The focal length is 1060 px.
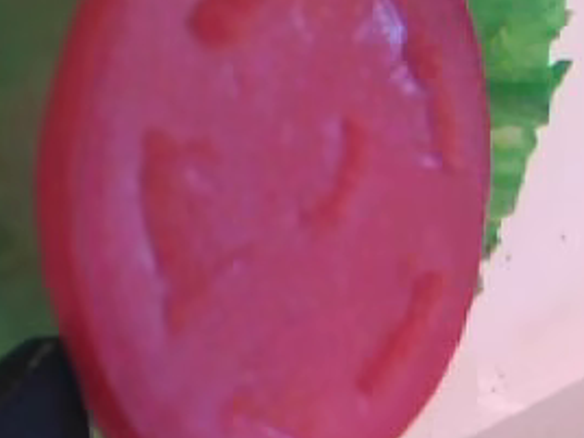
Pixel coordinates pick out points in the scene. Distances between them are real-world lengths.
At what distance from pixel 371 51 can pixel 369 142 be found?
1.1cm

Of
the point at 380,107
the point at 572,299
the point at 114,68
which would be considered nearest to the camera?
the point at 114,68

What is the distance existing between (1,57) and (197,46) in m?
0.033

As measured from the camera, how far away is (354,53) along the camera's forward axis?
12.4cm

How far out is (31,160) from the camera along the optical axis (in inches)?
5.40

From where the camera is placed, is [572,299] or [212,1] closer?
[212,1]

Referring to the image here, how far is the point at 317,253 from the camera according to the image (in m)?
0.126

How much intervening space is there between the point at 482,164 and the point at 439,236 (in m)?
0.013

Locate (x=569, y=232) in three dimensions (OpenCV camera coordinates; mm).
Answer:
(60, 3, 228)

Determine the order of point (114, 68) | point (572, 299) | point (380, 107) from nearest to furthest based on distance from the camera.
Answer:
point (114, 68), point (380, 107), point (572, 299)

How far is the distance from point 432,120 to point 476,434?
124mm

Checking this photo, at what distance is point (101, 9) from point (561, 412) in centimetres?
17.3

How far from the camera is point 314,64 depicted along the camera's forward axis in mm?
121

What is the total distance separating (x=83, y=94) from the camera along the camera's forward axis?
0.105 m

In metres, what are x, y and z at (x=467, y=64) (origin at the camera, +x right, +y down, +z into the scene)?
(0.023, -0.020, 0.138)

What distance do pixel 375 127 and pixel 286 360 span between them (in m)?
0.029

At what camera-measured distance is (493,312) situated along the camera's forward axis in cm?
22.7

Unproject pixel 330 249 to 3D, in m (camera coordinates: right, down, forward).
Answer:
(0.005, 0.004, 0.127)

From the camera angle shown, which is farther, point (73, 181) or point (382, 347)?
point (382, 347)

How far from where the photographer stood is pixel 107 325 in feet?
0.363

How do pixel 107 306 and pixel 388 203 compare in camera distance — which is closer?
pixel 107 306

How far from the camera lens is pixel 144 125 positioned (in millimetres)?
109

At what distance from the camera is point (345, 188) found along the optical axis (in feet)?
0.415
